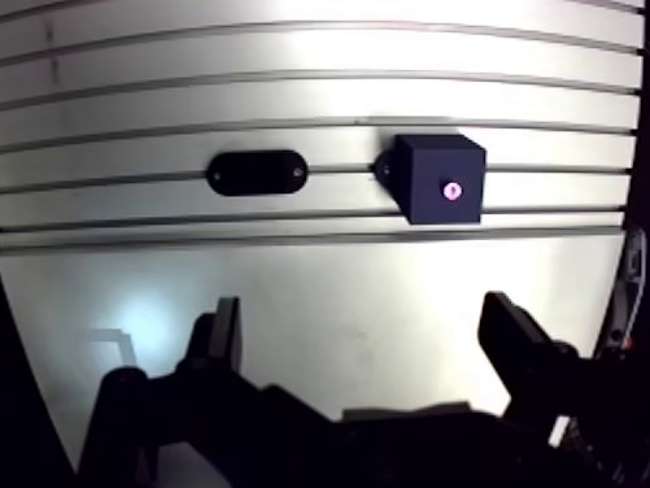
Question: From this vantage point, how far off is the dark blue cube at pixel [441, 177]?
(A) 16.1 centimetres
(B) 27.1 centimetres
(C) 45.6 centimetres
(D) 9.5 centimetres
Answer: (C)

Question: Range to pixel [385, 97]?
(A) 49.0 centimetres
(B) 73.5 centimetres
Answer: (A)

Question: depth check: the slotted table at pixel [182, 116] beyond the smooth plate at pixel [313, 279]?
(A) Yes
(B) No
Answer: (B)

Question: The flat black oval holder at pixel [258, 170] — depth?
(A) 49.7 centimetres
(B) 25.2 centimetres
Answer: (A)

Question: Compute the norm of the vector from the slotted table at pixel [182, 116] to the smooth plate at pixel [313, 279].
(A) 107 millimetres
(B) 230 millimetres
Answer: (B)

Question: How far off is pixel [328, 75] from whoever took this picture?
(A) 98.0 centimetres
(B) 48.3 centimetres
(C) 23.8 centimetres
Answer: (B)

